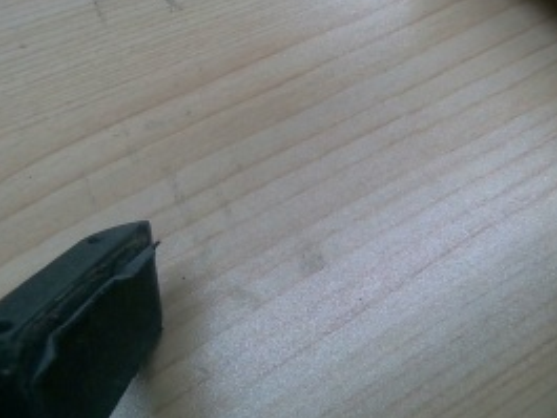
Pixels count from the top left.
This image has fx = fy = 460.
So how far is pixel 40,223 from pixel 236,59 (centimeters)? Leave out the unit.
6.7
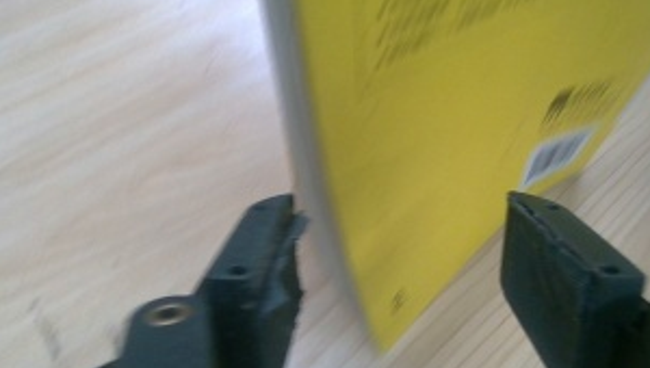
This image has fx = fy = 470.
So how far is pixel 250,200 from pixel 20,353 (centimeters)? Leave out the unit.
11.3
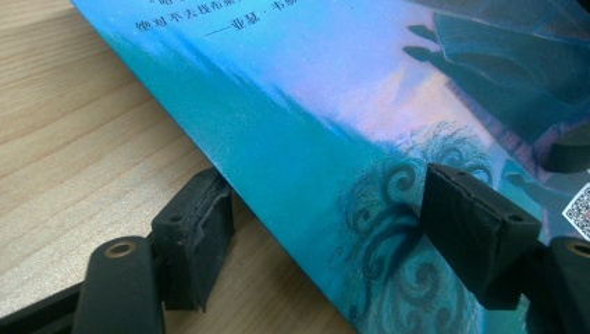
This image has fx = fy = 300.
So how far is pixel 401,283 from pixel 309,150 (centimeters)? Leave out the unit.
5.4
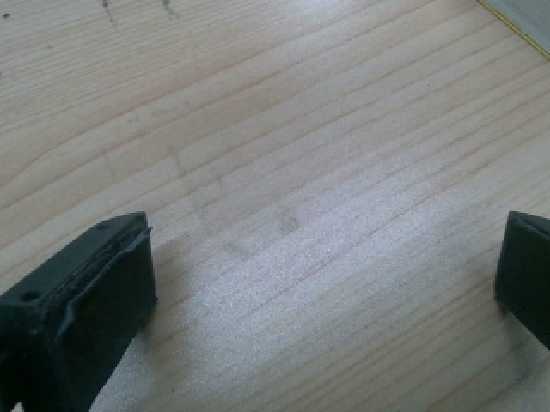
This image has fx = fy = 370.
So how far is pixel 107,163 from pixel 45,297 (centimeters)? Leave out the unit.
6.7
